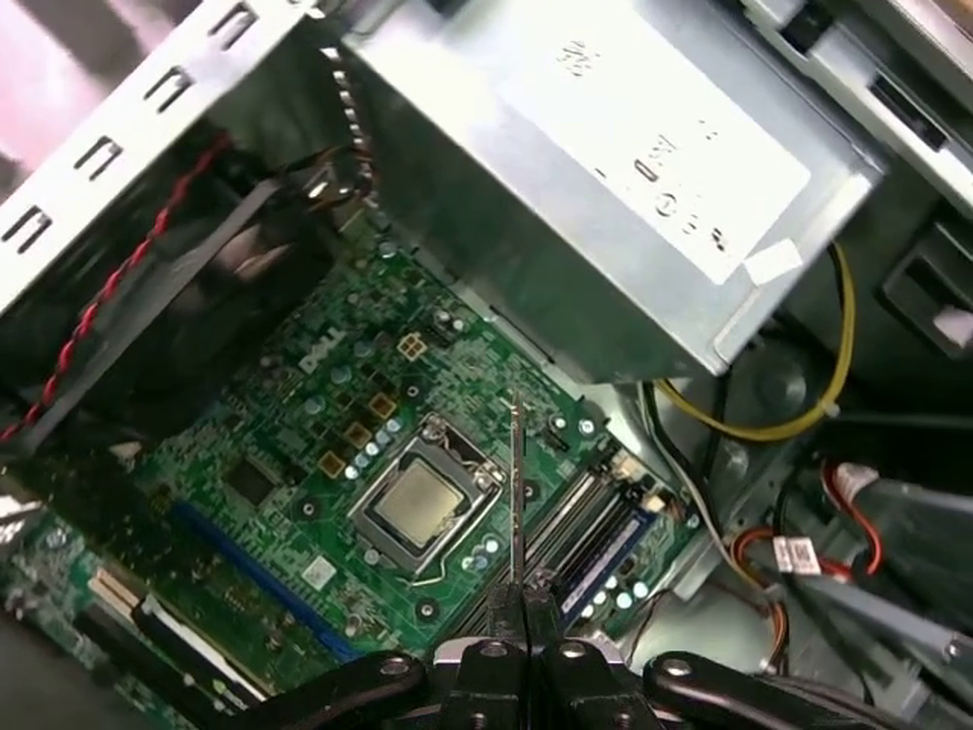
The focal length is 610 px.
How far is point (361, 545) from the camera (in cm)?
28.6
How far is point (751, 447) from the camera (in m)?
0.32
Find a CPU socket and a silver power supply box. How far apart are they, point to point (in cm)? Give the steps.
CPU socket: at (437, 490), depth ≈ 28.8 cm
Silver power supply box: at (630, 178), depth ≈ 16.2 cm
Gap across the image ≈ 12.5 cm
Depth gap = 28.8 − 16.2 = 12.6 cm
Total distance = √(gap across the image² + depth gap²) = √(12.5² + 12.6²) = 17.7 cm
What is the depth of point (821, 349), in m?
0.31
